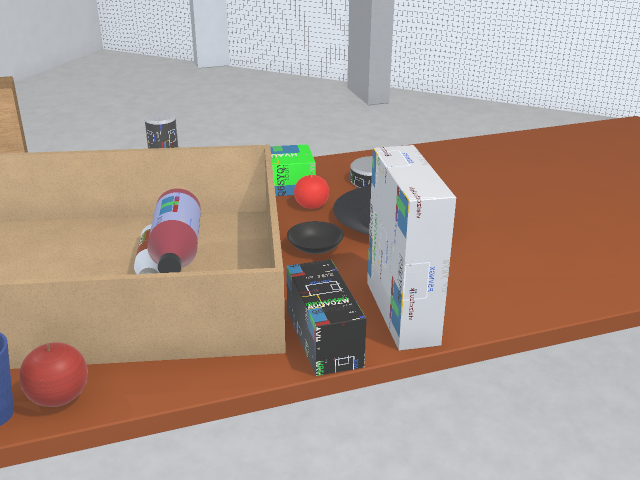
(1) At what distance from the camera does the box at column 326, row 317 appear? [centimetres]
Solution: ~88.1 cm
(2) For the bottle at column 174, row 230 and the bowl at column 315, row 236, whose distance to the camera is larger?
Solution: The bowl
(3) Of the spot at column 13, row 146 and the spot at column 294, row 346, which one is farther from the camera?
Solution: The spot at column 13, row 146
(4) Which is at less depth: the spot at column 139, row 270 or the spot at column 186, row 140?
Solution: The spot at column 139, row 270
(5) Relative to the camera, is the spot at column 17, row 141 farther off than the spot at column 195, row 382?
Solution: Yes
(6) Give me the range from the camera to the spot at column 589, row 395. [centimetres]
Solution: ~184.6 cm
